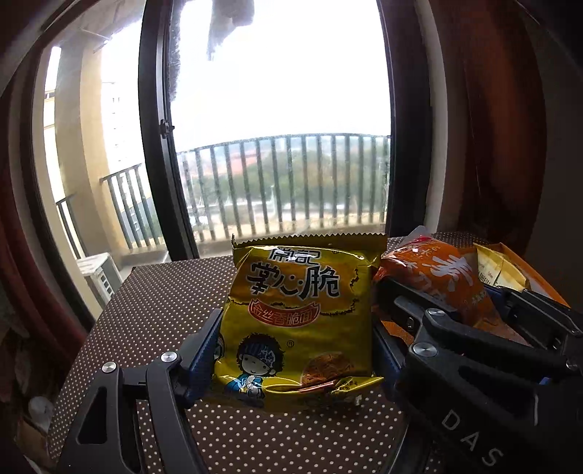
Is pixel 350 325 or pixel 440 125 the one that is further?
pixel 440 125

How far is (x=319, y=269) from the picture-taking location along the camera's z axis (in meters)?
0.107

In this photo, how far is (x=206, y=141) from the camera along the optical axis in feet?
1.947

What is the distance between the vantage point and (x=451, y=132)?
485 millimetres

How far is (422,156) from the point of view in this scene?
1.993 ft

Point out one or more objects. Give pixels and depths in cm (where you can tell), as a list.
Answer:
- pale yellow packet (499,274)
- orange packet (441,280)
- dotted worktop (153,310): 40.1 cm
- window (276,127)
- orange box (547,284)

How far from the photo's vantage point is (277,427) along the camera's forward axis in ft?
0.719

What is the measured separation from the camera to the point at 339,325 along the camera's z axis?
0.095 metres

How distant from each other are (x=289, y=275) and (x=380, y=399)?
25.2cm

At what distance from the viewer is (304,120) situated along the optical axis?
2.003ft

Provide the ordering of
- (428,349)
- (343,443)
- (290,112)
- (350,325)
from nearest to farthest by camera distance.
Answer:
(428,349), (350,325), (343,443), (290,112)

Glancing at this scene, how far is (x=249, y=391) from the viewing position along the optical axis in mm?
80

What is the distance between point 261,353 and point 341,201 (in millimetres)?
743

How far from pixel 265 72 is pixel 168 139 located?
0.353 metres

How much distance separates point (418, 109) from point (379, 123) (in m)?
0.149

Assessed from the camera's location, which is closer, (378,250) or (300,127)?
(378,250)

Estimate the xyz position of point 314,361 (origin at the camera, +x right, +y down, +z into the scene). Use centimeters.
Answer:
(0.8, 4.6, 8.8)

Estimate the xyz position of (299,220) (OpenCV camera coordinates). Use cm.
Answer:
(1.5, -11.6, 79.4)
